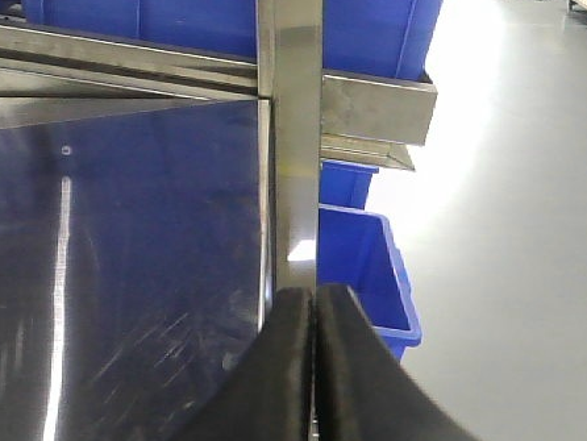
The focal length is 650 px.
Question: checking depth order, point (337, 333) or point (208, 300) nearer the camera?
A) point (337, 333) B) point (208, 300)
Answer: A

Question: Point (116, 62) or point (457, 406), which one's closer?
A) point (457, 406) B) point (116, 62)
Answer: B

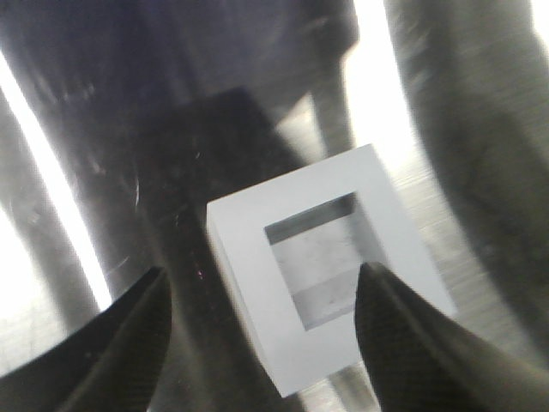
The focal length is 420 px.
Question: checking depth order, point (409, 390) or point (201, 375) nearer the camera?
A) point (201, 375) B) point (409, 390)
Answer: B

Question: Point (432, 118) or point (106, 267), which one's closer?
A) point (106, 267) B) point (432, 118)
Answer: A

